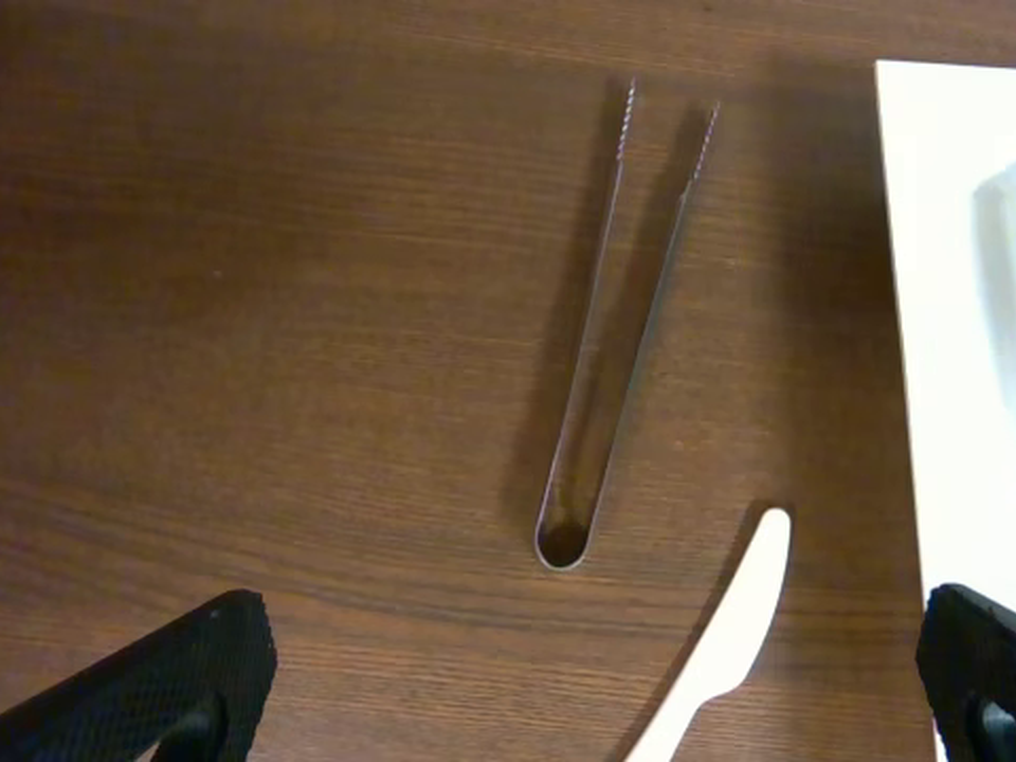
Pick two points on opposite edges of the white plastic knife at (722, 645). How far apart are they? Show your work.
Physical size ~ 2.4 cm
Edge pixels: (700, 633), (754, 663)
Size in the image = sqrt((754 - 700)**2 + (663 - 633)**2) = 62 px
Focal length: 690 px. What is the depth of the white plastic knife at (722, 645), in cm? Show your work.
Distance = focal length * physical size / size in the image = 690 * 2.4 / 62 = 26.7 cm
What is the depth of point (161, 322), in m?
0.303
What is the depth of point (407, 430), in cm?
29.4
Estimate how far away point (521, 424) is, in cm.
29.7
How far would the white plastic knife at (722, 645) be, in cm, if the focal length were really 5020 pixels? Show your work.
Distance = focal length * physical size / size in the image = 5020 * 2.4 / 62 = 194.3 cm
